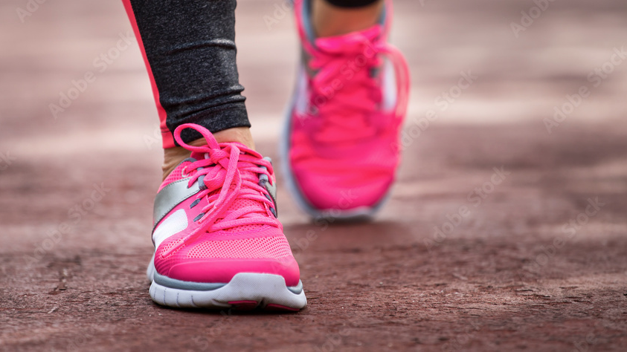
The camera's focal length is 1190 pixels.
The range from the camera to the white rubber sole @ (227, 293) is 0.73 metres.
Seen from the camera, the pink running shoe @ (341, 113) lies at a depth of 1.02 metres.
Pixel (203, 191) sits 0.78 metres from the camera.
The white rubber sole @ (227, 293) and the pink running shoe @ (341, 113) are 0.32 metres apart.
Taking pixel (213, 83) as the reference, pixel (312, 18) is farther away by 0.25 metres.
